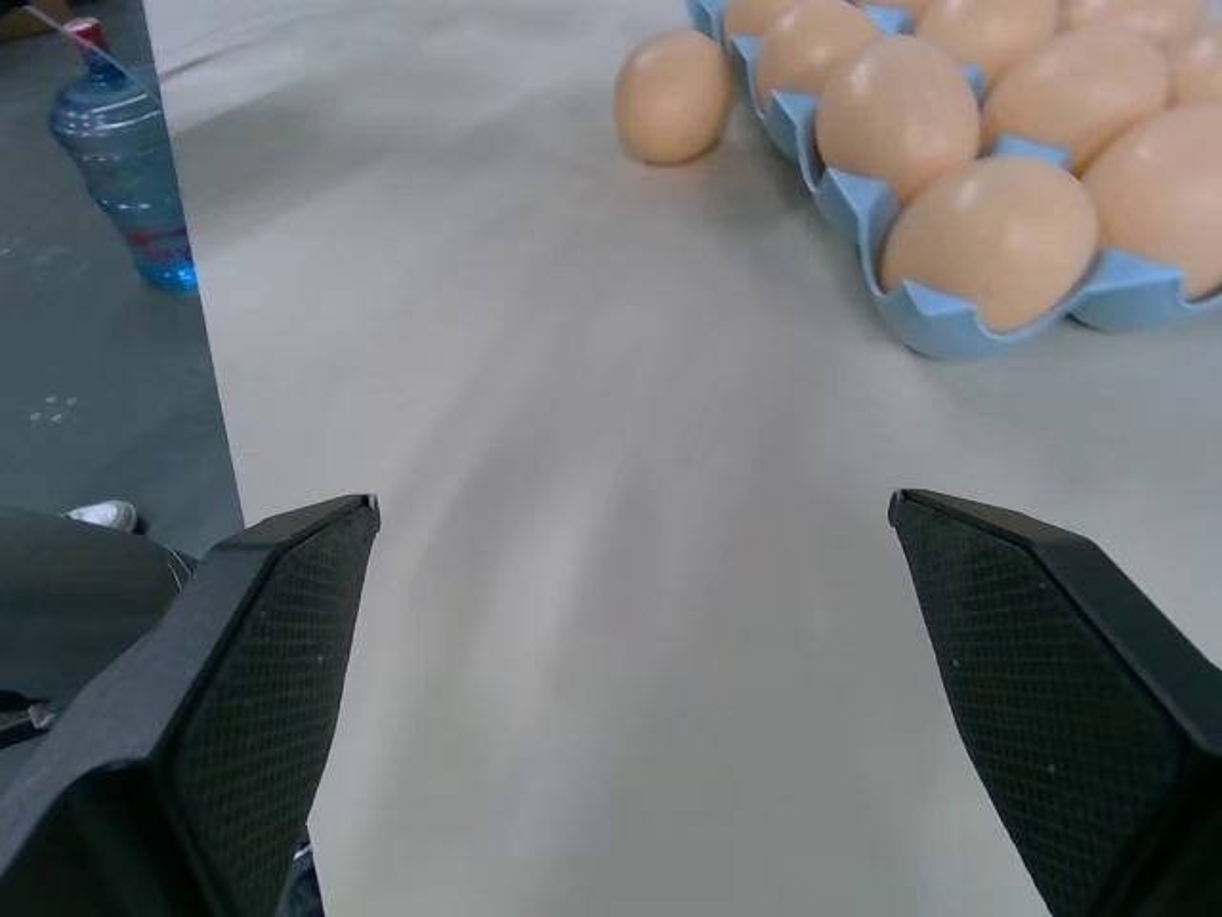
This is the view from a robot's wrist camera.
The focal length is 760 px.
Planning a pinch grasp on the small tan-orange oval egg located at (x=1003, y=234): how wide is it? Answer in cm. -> 4.2
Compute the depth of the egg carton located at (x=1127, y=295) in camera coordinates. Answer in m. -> 0.177
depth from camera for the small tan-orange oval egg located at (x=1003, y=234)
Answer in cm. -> 16.9
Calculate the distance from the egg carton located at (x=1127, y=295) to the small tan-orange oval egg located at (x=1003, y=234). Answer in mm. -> 37
